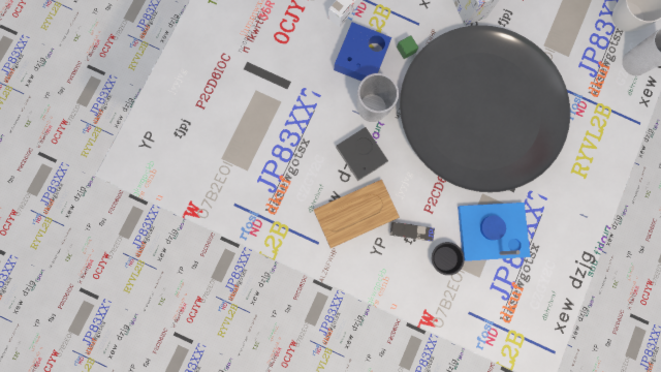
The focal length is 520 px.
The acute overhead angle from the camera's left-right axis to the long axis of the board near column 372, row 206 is 24 deg.
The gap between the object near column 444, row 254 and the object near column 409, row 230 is 0.9 cm.
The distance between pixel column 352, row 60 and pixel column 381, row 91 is 6.6 cm.
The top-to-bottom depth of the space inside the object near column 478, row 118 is 1.9 cm.
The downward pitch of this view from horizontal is 81 deg.
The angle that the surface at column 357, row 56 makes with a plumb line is 90 deg.
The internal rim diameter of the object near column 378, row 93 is 5.4 cm.
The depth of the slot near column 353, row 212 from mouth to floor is 0.3 cm.
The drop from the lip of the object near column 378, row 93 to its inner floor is 7.1 cm.
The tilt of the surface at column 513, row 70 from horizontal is 1 deg.
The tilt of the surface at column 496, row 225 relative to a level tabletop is 0 deg.
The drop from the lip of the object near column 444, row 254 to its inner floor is 1.3 cm.
